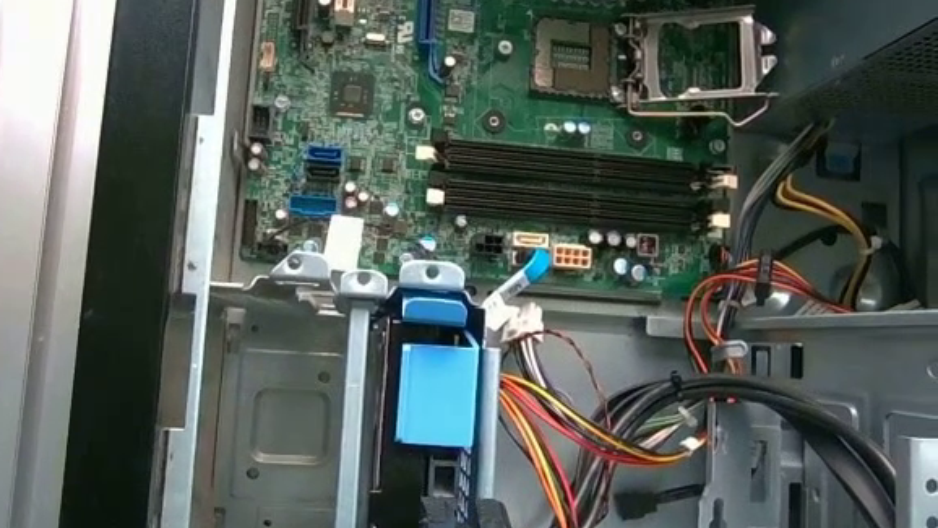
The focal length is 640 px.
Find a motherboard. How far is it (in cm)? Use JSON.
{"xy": [448, 49], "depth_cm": 32.9}
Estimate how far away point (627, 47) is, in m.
0.34
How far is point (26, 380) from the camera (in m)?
0.31
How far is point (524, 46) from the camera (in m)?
0.33
